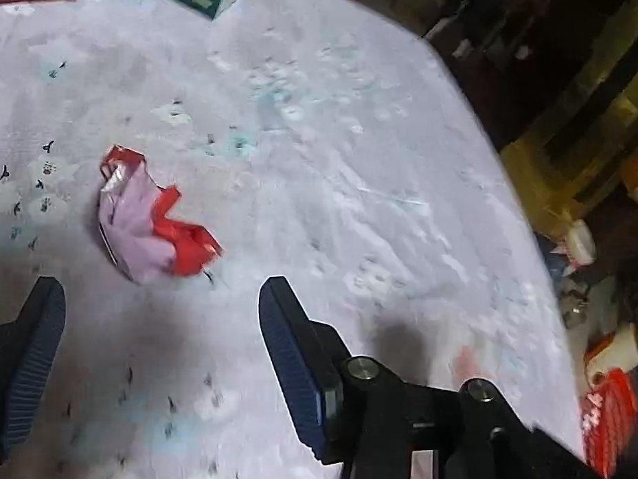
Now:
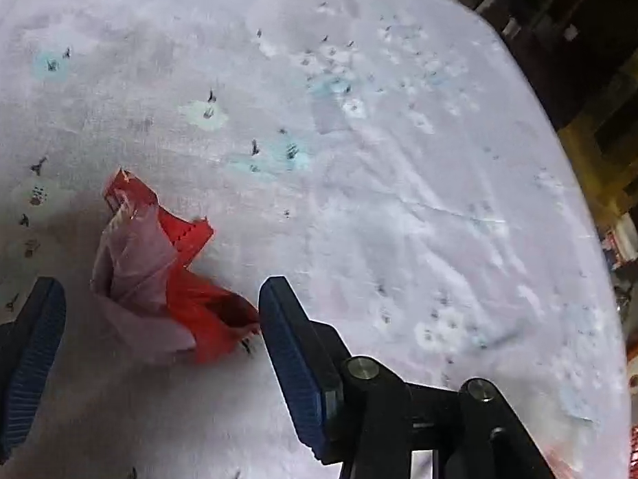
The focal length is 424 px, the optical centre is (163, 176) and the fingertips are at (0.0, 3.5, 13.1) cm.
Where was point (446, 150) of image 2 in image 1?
[375, 147]
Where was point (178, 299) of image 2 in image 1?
[163, 224]
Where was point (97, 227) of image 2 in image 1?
[95, 190]
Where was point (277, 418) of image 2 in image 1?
[238, 336]
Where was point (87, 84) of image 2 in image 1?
[81, 89]
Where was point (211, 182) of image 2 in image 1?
[177, 162]
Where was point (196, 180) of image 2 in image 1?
[166, 160]
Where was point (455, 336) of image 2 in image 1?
[383, 287]
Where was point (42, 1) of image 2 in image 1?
[40, 22]
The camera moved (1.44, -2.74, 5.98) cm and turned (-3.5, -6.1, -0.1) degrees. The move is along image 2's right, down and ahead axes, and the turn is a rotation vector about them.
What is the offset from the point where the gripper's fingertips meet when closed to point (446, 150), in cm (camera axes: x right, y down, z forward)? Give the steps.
Same point in image 1: (375, 147)
Lens distortion: noticeable, but triangulation still works here
With the camera's turn undone = (375, 147) rotated by (3.5, 6.1, 0.1) degrees = (437, 119)
Parallax in y = 119 - 150 = -31 px
Pixels from centre = 119 - 176 = -57 px
Depth = (focal length * move down - pixels from centre * move ahead) / parallax = (424 * (-2.74) - (-57) * 5.98) / (-31) = (-1161.76 - (-340.86)) / (-31) = -820.9 / (-31) = 26.5 cm
Right of the camera: about 21.2 cm
Down from the camera: about -1.9 cm
Offset = (right, down, depth) - fingertips = (21.2, -1.9, 26.5) - (0.0, 3.5, 13.1) = (21.2, -5.4, 13.4) cm
Would closing now pinch that exact spot? no
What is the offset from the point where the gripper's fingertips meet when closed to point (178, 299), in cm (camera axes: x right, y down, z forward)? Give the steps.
Same point in image 1: (163, 224)
Lens distortion: small
With the camera's turn undone = (163, 224) rotated by (3.5, 6.1, 0.1) degrees = (208, 198)
Parallax in y = 198 - 299 = -101 px
Pixels from centre = 198 - 176 = 22 px
Depth = (focal length * move down - pixels from centre * move ahead) / parallax = (424 * (-2.74) - 22 * 5.98) / (-101) = (-1161.76 - 131.56) / (-101) = -1293.32 / (-101) = 12.8 cm
Right of the camera = (x - centre x) * depth / focal length = (178 - 163) * 12.8 / 424 = 0.5 cm
Down from the camera = (y - centre y) * depth / focal length = (299 - 176) * 12.8 / 424 = 3.7 cm
Offset = (right, down, depth) - fingertips = (0.5, 3.7, 12.8) - (0.0, 3.5, 13.1) = (0.5, 0.2, -0.3) cm
Would closing now pinch that exact spot? yes
